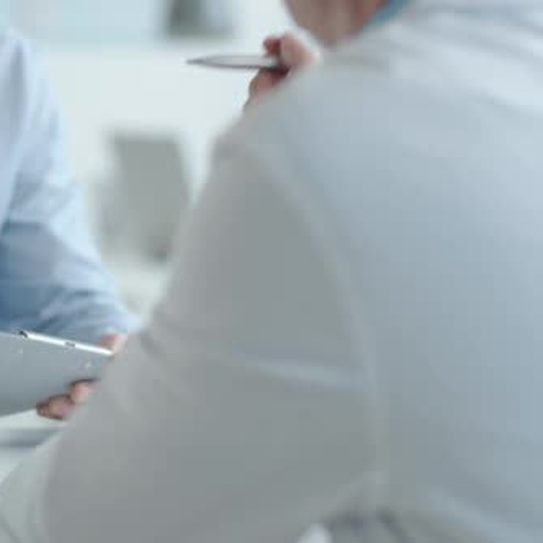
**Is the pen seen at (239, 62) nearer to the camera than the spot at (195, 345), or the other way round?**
The spot at (195, 345).

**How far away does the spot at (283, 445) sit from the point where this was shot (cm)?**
Approx. 116.3cm.

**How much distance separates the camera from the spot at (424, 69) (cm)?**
Approx. 118.0cm.

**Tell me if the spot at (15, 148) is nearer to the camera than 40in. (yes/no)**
No.

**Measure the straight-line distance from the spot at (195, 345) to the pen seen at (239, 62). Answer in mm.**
Approx. 430mm.

